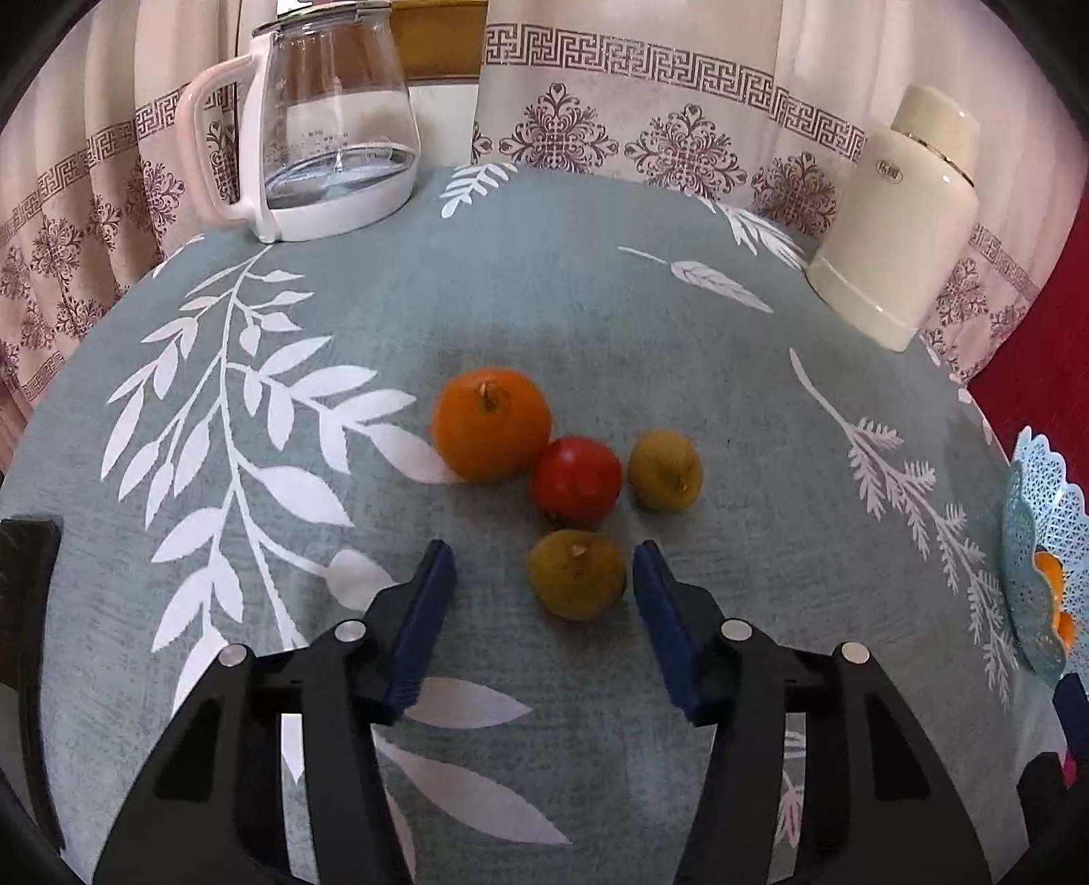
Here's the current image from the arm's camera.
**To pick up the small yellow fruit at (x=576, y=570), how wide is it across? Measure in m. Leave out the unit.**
0.025

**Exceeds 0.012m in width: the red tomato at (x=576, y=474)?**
Yes.

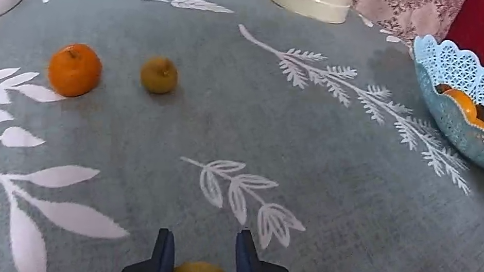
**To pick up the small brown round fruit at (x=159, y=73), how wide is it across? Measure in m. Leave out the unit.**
0.026

